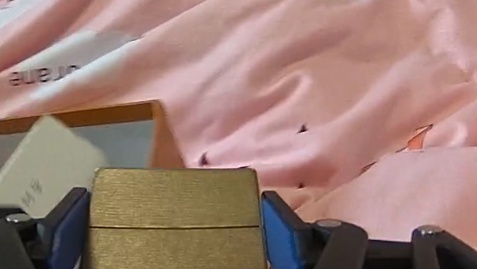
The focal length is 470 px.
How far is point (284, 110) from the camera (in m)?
0.401
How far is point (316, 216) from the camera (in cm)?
29.9
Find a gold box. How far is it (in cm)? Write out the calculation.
Position in the image: (174, 241)
Endpoints: (86, 242), (263, 243)
Apparent span = √((263 − 86)² + (243 − 242)²) = 177 px
True span ≈ 4.7 cm
Depth = focal length × true span / apparent span = 470 × 4.7 / 177 = 12.5 cm
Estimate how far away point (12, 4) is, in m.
0.592
